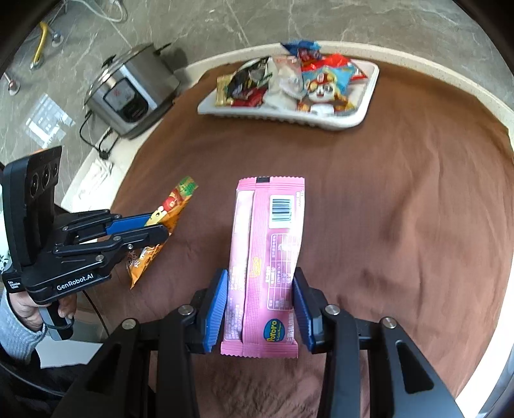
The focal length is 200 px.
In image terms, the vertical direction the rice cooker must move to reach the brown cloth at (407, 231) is down.
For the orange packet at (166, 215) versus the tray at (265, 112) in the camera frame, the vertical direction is down.
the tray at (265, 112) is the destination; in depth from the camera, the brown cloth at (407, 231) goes farther
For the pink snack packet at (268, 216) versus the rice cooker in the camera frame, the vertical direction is down.
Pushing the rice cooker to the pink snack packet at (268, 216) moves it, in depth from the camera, closer
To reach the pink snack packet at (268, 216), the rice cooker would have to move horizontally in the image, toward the right.
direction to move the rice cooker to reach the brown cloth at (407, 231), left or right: right
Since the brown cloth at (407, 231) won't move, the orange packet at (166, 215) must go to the right in the image to meet it.
